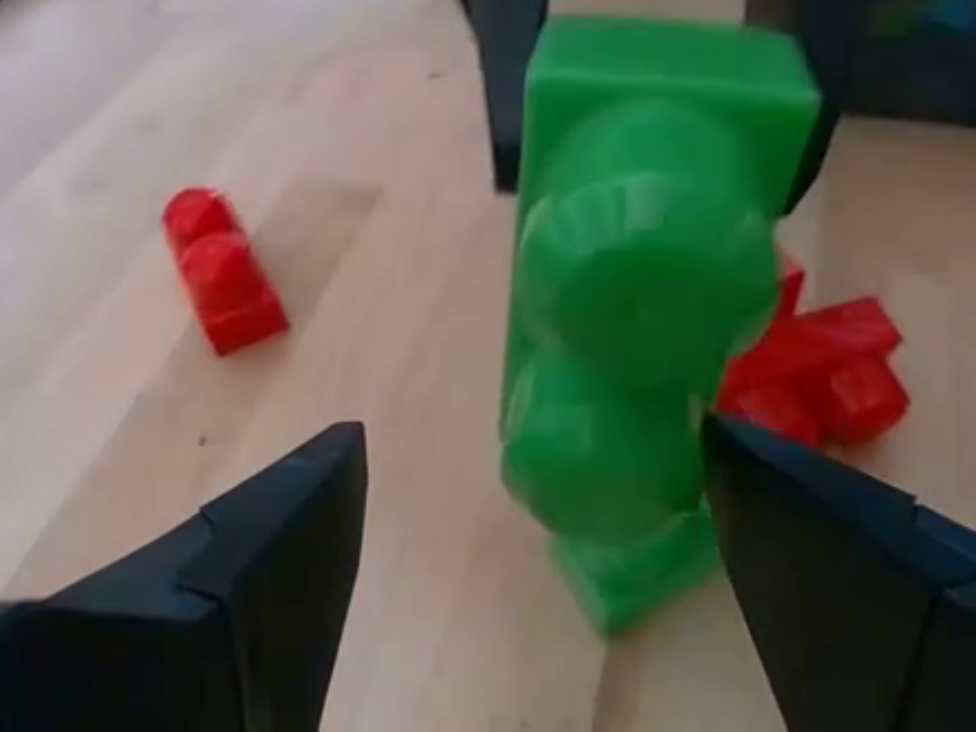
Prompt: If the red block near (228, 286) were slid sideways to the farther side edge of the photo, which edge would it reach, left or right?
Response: right

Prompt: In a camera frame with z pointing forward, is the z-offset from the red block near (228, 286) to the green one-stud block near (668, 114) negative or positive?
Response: negative

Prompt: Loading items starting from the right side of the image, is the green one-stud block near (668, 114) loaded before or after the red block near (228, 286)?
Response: before

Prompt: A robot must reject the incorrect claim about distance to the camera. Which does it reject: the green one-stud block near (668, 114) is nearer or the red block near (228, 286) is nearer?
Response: the red block is nearer

